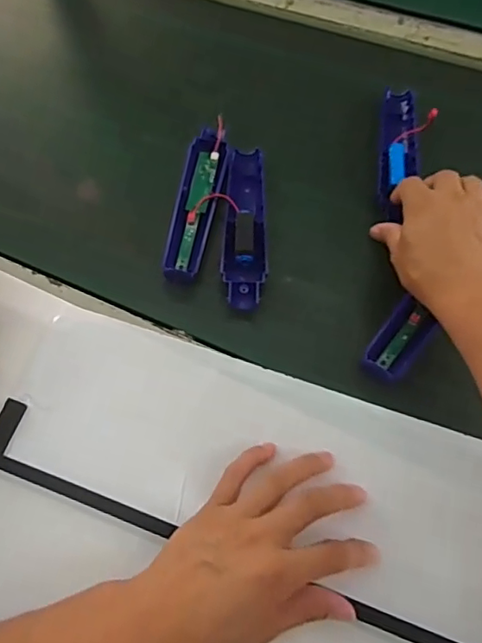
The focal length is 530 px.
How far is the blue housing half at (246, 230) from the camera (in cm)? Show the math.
Edges: (243, 152), (243, 312)
Physical size ≈ 14.5 cm
Size in pixels = 312 - 152 = 160 px
Distance = focal length * physical size / size in pixels = 530 * 14.5 / 160 = 48.0 cm
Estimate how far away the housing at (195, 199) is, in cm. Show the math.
Edges: (218, 116), (177, 281)
Physical size ≈ 16.0 cm
Size in pixels = sqrt((218 - 177)^2 + (281 - 116)^2) = 170 px
Distance = focal length * physical size / size in pixels = 530 * 16.0 / 170 = 49.9 cm
